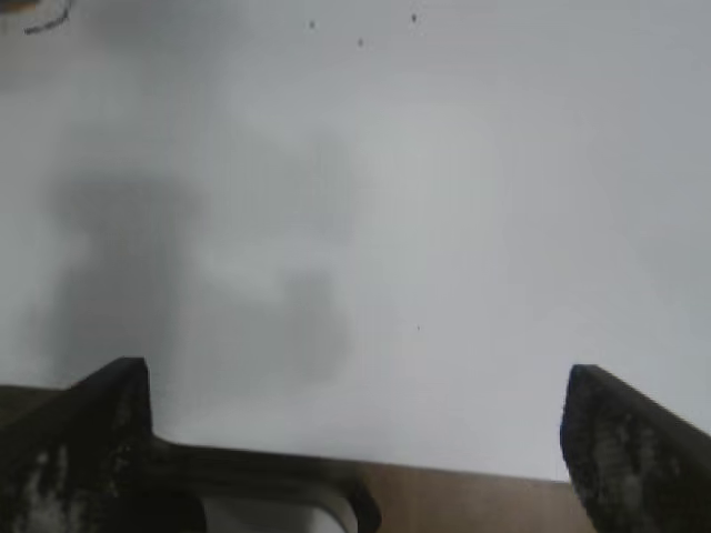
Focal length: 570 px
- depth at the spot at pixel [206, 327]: 31.4 centimetres
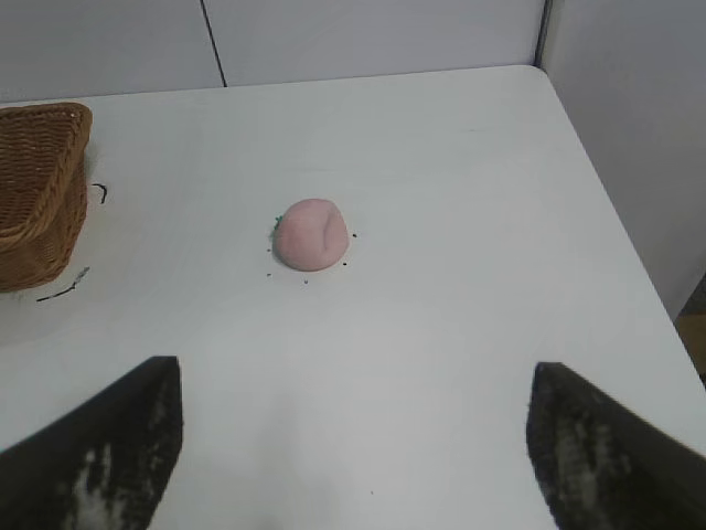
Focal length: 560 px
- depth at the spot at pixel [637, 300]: 43.6 centimetres
